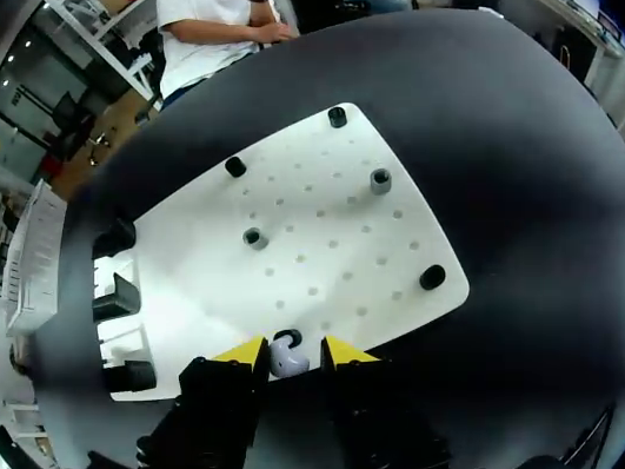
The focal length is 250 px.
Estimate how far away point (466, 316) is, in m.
0.111
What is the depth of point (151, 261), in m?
0.175
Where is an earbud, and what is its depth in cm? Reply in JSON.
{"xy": [288, 363], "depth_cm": 9.8}
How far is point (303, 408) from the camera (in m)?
0.121
